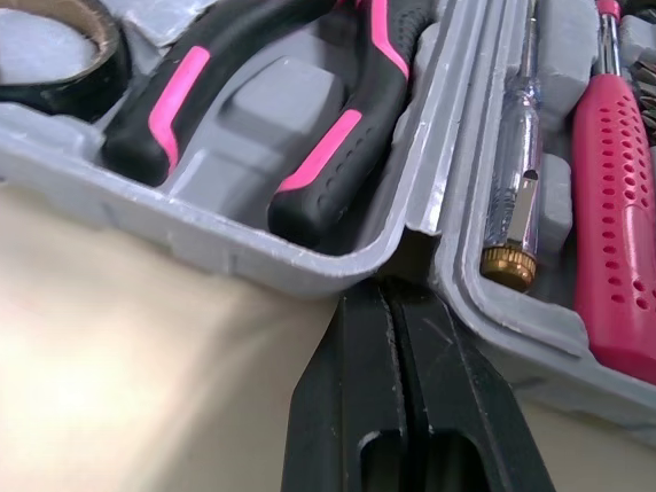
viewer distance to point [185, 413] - 8.3 cm.
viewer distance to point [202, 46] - 9.4 cm.
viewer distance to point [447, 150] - 9.8 cm.
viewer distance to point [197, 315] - 9.0 cm.
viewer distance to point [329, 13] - 13.2 cm.
